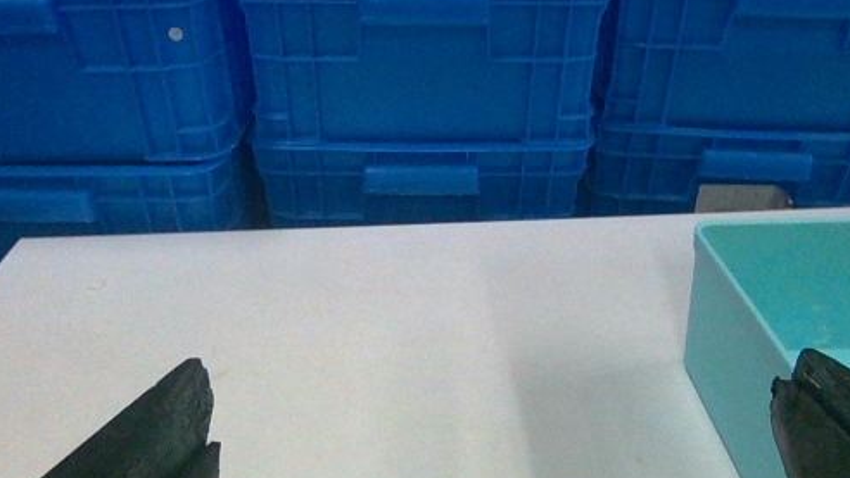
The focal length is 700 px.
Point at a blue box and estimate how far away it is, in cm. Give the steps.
Location: (446, 47)
Opposite edges: (247, 19), (600, 19)
Size in pixels = 600 - 247 = 353 px
True size ≈ 28.8 cm
Distance = focal length × true size / size in pixels = 700 × 28.8 / 353 = 57.1 cm
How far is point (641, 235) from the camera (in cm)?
59.5
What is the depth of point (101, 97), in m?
0.548
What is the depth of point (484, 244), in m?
0.577
